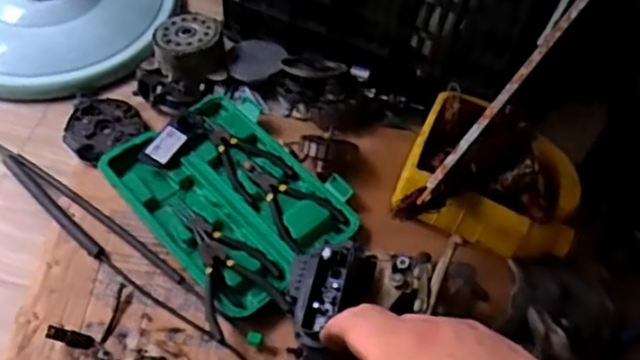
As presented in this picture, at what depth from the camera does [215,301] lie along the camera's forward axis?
794mm

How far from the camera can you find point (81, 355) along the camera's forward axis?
2.582 feet

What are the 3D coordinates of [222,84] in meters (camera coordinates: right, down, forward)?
(-0.150, -0.147, 1.052)

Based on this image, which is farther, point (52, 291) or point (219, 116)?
point (219, 116)

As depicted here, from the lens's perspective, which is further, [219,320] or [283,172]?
[283,172]

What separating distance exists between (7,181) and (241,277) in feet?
1.15

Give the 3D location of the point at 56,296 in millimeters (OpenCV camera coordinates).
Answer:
(-315, 139, 819)

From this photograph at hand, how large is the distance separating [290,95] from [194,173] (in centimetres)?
20.2

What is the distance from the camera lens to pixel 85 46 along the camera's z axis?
109.2 centimetres

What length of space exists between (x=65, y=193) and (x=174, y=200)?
0.14 metres

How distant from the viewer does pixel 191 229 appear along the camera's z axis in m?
0.87

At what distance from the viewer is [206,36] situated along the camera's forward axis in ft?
3.42

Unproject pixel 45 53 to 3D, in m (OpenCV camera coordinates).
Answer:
(-0.431, -0.198, 1.078)

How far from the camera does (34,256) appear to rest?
84.1cm

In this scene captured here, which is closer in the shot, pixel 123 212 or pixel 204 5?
pixel 123 212

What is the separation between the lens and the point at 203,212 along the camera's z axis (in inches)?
35.02

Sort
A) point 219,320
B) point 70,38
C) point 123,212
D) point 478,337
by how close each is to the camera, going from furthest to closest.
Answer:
point 70,38 → point 123,212 → point 219,320 → point 478,337

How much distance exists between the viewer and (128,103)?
101.3cm

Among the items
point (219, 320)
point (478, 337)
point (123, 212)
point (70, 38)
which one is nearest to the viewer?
point (478, 337)

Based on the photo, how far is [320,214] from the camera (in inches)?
35.40

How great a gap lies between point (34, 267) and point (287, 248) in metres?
0.31

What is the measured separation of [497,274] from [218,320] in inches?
14.28

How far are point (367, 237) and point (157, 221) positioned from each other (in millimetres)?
270
